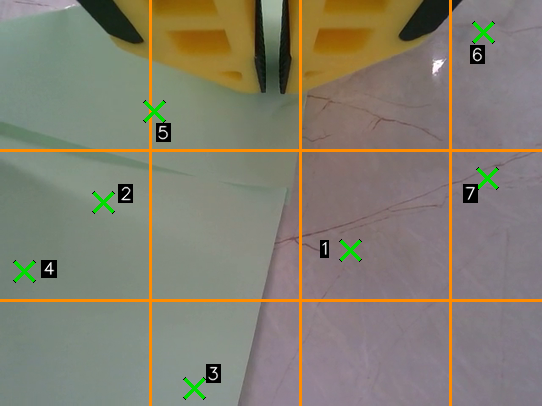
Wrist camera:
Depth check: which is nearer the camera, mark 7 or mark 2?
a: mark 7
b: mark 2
a

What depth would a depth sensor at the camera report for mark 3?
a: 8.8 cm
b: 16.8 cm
a

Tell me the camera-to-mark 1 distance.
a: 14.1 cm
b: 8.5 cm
b

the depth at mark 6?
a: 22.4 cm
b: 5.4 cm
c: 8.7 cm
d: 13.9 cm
c

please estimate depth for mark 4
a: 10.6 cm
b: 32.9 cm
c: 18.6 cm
a

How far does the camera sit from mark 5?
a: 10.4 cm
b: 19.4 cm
a

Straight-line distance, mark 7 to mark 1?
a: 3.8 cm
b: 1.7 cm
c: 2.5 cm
a

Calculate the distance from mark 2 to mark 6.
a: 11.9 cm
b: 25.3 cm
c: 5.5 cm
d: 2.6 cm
a

